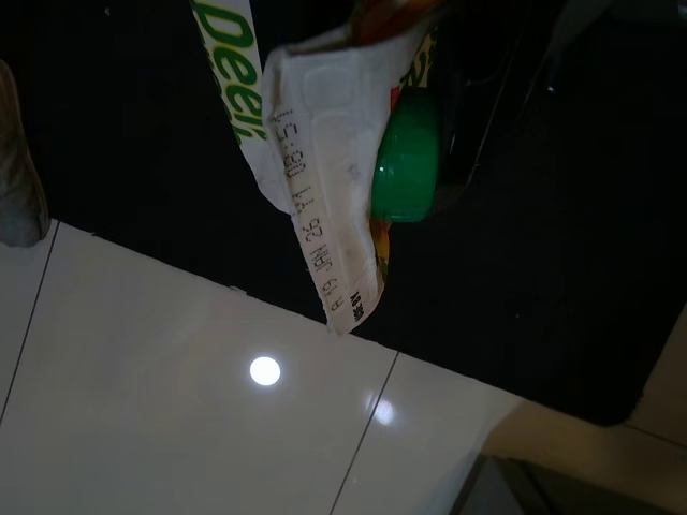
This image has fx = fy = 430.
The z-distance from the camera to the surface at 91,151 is 64 cm.
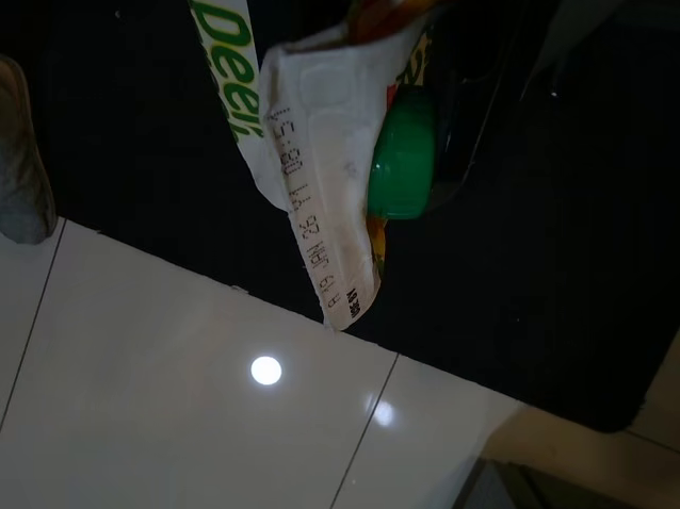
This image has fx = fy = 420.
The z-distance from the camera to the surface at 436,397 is 71 cm.
